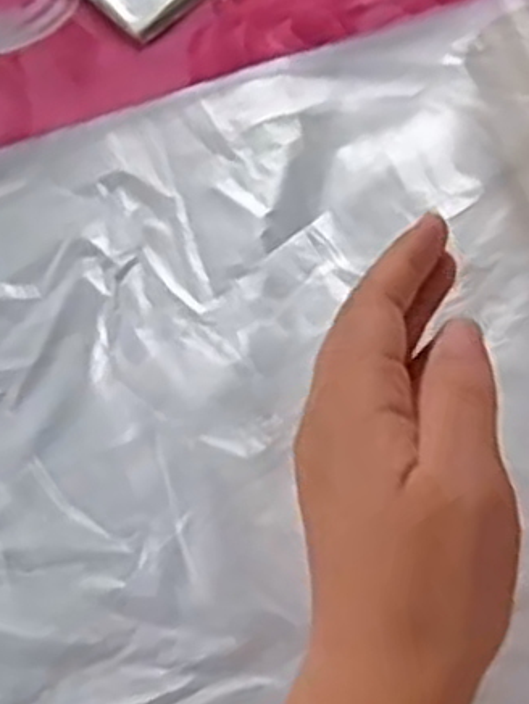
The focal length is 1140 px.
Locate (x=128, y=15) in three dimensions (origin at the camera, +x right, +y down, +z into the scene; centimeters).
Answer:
(-5.3, -13.2, 43.8)

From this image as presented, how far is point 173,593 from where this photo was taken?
37.0cm

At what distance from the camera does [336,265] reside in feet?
1.307

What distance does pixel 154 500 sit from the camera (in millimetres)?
378

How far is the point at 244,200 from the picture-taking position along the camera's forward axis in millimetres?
411

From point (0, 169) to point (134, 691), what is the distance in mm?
195

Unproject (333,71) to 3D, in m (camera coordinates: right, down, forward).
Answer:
(0.026, -0.108, 0.430)

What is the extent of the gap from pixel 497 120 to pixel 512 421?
105 millimetres

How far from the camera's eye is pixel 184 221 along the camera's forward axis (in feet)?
1.350

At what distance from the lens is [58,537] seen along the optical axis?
377 mm

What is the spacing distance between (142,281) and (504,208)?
0.130m

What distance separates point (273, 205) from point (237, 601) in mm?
139

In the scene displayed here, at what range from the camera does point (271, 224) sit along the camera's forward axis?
1.338ft

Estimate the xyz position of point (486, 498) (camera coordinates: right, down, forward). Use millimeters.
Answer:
(53, 35, 273)

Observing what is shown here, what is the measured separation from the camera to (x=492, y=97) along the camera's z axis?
39.3 cm

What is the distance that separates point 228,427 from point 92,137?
0.126 meters

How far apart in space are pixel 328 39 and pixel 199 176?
0.254 ft

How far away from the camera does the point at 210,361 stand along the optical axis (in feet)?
1.284
